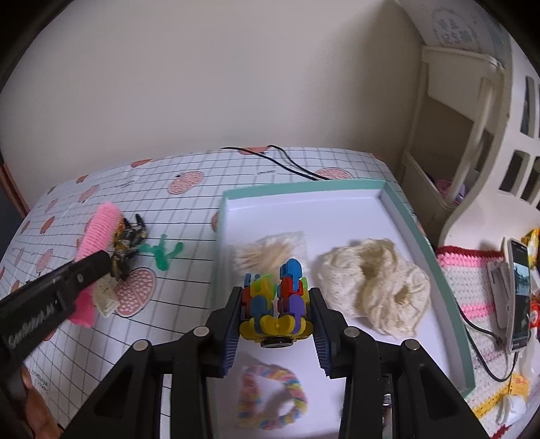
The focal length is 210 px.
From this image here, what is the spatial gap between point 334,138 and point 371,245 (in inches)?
12.33

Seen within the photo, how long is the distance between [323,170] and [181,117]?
0.33 meters

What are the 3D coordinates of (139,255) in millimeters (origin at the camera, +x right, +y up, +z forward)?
(-173, -22, 226)

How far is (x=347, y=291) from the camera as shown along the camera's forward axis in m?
0.16

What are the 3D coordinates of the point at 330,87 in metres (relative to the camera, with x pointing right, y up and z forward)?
(0.112, 0.297, 0.319)

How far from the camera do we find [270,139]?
41.9 cm

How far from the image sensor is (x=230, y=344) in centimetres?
7.7

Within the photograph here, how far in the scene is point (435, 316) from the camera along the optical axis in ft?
0.51

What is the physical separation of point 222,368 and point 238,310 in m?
0.04

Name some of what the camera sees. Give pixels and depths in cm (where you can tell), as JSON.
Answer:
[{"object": "teal-rimmed tray", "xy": [398, 202], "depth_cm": 22.8}, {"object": "dark clip", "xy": [130, 243], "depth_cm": 21.3}, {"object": "multicoloured block toy", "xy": [277, 301]}, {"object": "cream clip", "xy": [106, 297], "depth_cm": 17.8}]

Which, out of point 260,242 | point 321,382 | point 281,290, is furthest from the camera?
point 260,242

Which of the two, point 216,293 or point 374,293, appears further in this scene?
point 216,293

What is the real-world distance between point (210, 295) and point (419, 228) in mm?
237

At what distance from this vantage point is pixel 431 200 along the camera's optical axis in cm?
29.4

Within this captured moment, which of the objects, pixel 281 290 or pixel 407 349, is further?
pixel 281 290

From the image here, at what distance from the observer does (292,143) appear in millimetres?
421

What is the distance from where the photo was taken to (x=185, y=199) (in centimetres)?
29.4

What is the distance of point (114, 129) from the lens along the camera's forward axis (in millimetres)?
373
